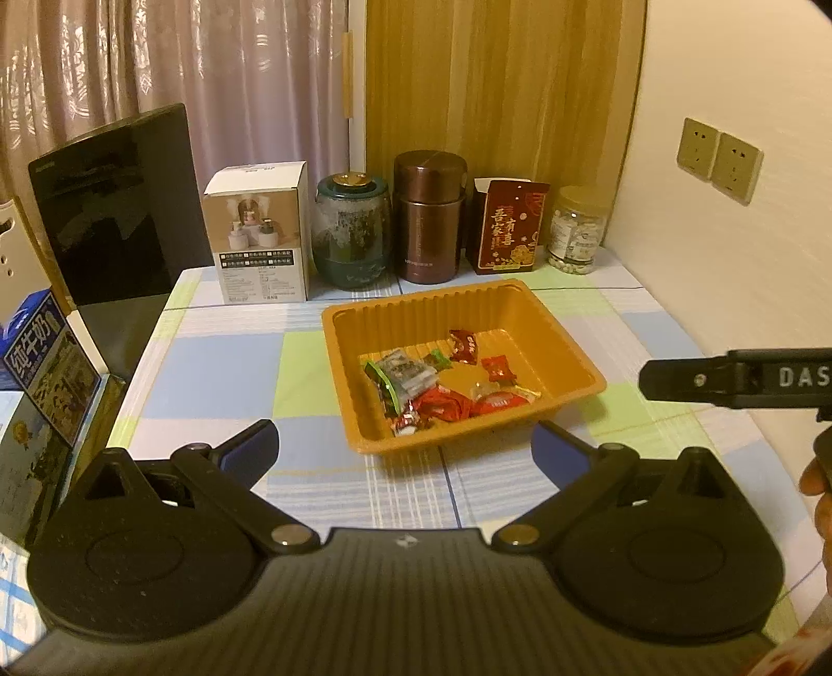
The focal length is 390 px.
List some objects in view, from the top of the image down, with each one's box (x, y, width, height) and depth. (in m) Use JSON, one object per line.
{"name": "black monitor", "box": [29, 103, 184, 277], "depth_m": 0.588}
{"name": "wall power socket", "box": [677, 118, 43, 62], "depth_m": 0.444}
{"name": "brown metal thermos", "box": [393, 150, 74, 134], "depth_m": 0.537}
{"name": "white cardboard box", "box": [203, 162, 107, 142], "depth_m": 0.482}
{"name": "dark green jar", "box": [312, 172, 80, 118], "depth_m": 0.542}
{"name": "clear plastic jar", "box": [547, 186, 61, 88], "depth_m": 0.613}
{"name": "orange plastic tray", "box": [323, 280, 283, 173], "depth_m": 0.535}
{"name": "red candy wrapper", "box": [449, 330, 28, 35], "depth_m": 0.493}
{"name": "clear plastic snack packet", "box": [375, 348, 63, 53], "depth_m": 0.421}
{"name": "red candy wrapper", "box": [480, 355, 36, 28], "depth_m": 0.462}
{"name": "red candy wrapper", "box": [413, 385, 60, 37], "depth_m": 0.410}
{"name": "red candy wrapper", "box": [471, 391, 58, 26], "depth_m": 0.400}
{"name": "red candy wrapper", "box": [389, 402, 35, 35], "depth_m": 0.387}

